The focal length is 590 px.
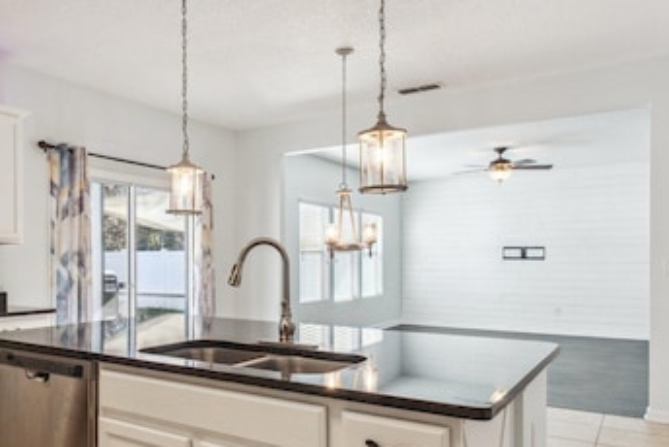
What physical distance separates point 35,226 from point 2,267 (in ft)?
1.42

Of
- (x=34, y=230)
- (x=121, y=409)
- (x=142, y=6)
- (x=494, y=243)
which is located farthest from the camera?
(x=494, y=243)

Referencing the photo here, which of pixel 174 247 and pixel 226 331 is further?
pixel 174 247

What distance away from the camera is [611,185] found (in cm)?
993

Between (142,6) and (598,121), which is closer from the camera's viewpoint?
(142,6)

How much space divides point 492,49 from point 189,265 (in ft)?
10.9

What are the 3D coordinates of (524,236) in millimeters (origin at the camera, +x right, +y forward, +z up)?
(3063, 10403, -261)

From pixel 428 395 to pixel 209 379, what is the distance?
635 millimetres

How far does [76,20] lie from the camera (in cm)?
353

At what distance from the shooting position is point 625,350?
8.37 metres

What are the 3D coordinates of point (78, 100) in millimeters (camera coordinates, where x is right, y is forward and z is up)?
(-2147, 4728, 1031)

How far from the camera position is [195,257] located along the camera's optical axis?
5.82 metres

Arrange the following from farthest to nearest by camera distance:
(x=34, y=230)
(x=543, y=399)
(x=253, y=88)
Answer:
1. (x=253, y=88)
2. (x=34, y=230)
3. (x=543, y=399)

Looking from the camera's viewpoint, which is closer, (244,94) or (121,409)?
(121,409)

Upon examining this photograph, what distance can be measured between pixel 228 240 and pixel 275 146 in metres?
1.14

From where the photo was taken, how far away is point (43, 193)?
432cm

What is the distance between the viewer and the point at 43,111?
4.42 m

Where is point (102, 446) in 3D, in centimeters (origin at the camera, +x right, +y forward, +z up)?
(-80, 186, -77)

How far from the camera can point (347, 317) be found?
9.07 metres

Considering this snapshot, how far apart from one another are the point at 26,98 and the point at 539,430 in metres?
4.10

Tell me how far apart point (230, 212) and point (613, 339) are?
6.47 meters

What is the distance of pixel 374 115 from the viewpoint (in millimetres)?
5913

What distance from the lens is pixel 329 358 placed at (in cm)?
203
